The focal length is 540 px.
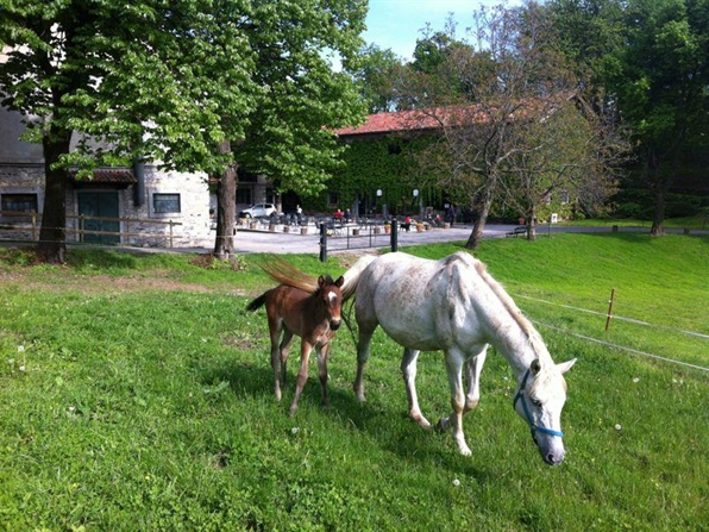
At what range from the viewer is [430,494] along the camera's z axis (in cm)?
468

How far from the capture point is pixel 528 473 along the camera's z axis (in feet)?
16.7

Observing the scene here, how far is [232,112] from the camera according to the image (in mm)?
15976

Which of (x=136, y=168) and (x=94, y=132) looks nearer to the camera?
(x=94, y=132)

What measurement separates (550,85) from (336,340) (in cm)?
2446

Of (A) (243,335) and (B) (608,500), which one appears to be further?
(A) (243,335)

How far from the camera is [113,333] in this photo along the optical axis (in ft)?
27.3

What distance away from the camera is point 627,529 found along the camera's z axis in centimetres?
437

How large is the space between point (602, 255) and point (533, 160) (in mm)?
8001

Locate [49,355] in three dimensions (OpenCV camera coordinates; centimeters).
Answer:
(-395, 115, 697)

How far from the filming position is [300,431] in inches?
219

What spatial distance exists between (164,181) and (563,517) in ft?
85.8

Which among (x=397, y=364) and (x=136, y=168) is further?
(x=136, y=168)

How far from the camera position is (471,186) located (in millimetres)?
31218

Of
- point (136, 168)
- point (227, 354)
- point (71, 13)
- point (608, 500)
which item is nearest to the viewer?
point (608, 500)

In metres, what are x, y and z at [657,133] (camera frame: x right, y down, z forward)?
(20.66, -9.01, 36.75)

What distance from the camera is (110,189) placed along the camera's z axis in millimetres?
26344

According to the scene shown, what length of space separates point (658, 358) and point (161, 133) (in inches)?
514

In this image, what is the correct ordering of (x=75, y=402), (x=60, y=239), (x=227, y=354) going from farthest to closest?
(x=60, y=239)
(x=227, y=354)
(x=75, y=402)

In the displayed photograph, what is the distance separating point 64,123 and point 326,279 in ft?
38.9

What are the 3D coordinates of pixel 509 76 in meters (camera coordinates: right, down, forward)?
(8.06, -9.82, 27.95)

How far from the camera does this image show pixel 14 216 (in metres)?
24.3

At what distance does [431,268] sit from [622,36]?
6138 cm
